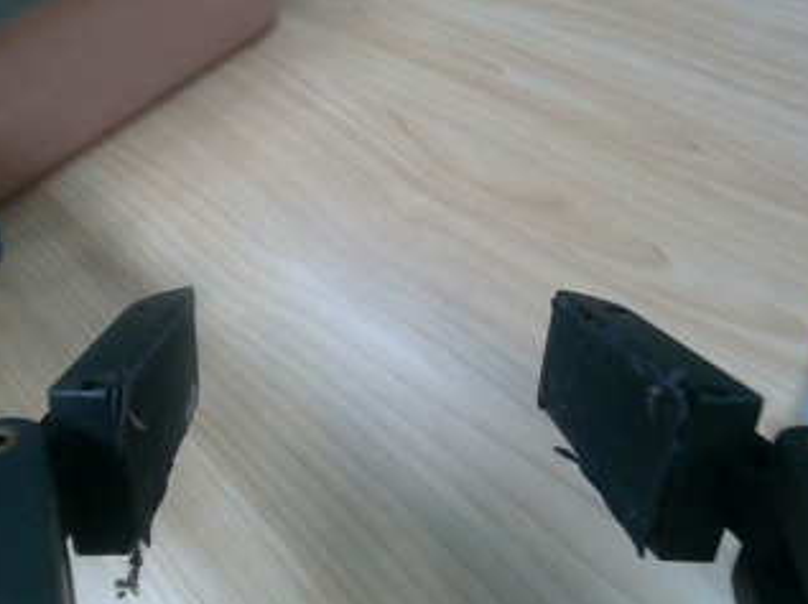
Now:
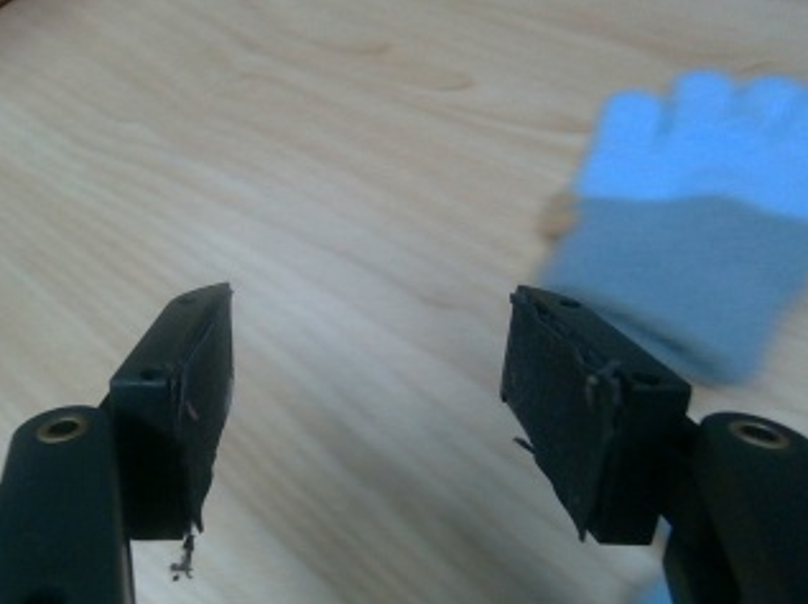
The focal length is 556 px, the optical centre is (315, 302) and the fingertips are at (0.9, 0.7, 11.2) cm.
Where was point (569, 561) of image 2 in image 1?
out of view
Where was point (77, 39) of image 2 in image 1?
[230, 153]
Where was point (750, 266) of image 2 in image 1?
out of view
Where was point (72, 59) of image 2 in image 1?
[226, 177]
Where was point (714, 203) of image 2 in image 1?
out of view
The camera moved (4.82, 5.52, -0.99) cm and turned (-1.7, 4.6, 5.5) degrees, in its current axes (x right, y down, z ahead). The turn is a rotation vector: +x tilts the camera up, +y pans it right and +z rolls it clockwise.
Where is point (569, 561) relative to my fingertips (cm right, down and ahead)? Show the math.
Match in image 1: out of view, so can't triangulate
Depth: about 13.5 cm
Right of the camera = (x - centre x) * depth / focal length = (569 - 315) * 13.5 / 556 = 6.2 cm
Down from the camera = (y - centre y) * depth / focal length = (561 - 302) * 13.5 / 556 = 6.3 cm
Offset = (right, down, depth) - fingertips = (6.2, 6.3, 13.5) - (0.9, 0.7, 11.2) = (5.3, 5.6, 2.3) cm
Between the fingers? no
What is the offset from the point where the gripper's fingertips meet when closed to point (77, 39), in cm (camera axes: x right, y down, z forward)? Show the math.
Match in image 1: (230, 153)
Lens distortion: small
Corrected for the turn = (230, 153) rotated by (1.7, -4.6, -5.5) degrees = (168, 144)
Shift in y = 144 - 39 = 105 px
Pixels from centre = 144 - 302 = -158 px
Depth = (focal length * move down - pixels from centre * move ahead) / shift = (556 * 5.52 - (-158) * (-0.99)) / 105 = (3069.12 - 156.42) / 105 = 2912.7 / 105 = 27.7 cm
Right of the camera = (x - centre x) * depth / focal length = (77 - 315) * 27.7 / 556 = -11.9 cm
Down from the camera = (y - centre y) * depth / focal length = (39 - 302) * 27.7 / 556 = -13.1 cm
Offset = (right, down, depth) - fingertips = (-11.9, -13.1, 27.7) - (0.9, 0.7, 11.2) = (-12.8, -13.8, 16.5) cm
Between the fingers? no
